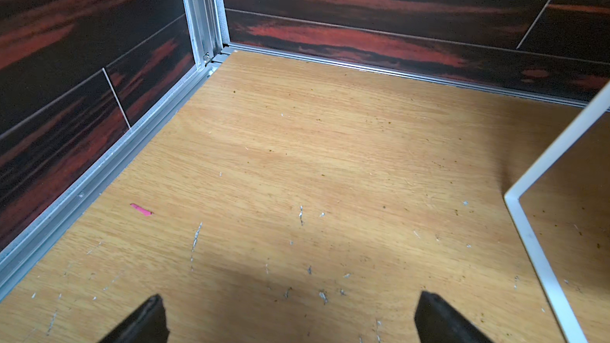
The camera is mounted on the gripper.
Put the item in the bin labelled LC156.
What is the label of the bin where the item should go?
LC156
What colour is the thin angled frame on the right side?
The thin angled frame is white.
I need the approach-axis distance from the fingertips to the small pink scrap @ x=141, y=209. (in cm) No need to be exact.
around 12 cm
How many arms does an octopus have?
Eight arms
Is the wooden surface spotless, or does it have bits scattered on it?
It has small bits and flecks scattered across it.
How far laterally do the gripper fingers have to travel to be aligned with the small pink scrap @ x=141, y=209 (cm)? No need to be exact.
13 cm to the left
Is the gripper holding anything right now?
No, there is nothing between the two dark gripper tips.
